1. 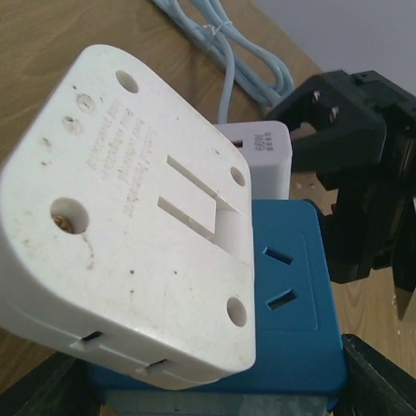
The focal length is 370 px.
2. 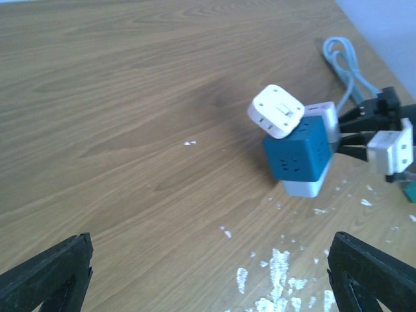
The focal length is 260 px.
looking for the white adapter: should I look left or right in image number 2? Right
